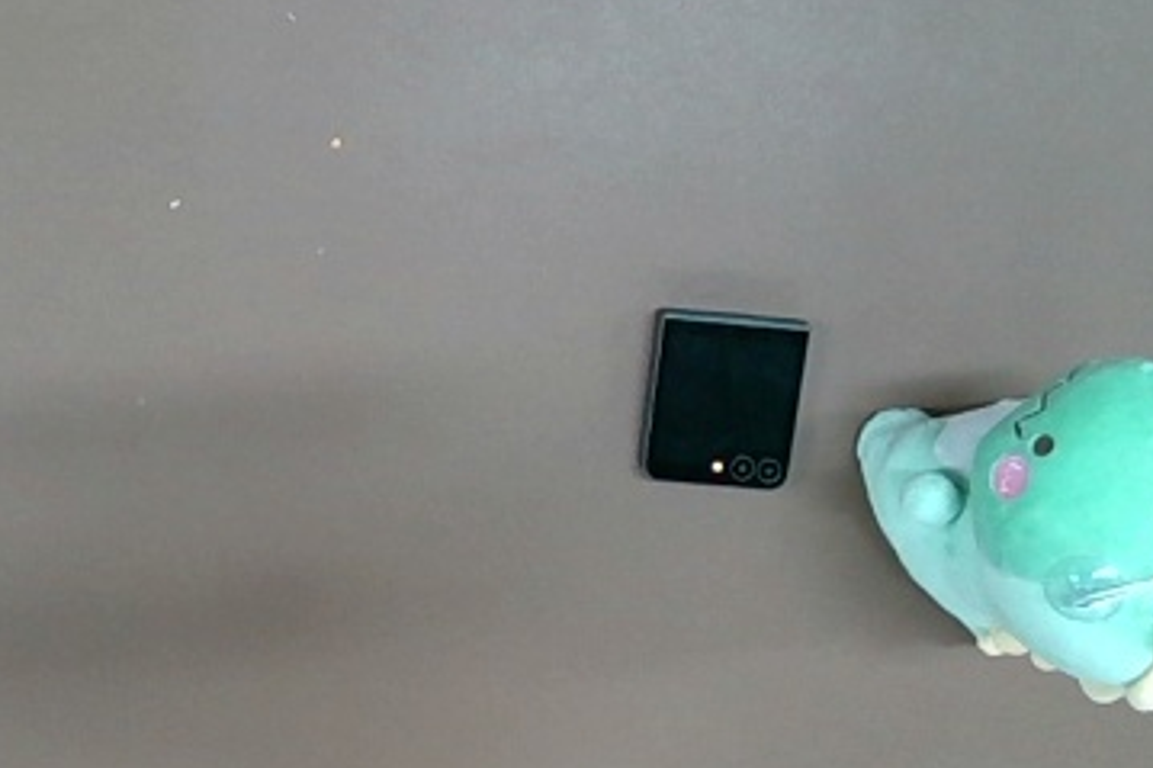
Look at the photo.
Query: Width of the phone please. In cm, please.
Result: 7 centimeters.
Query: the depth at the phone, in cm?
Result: 61 centimeters.
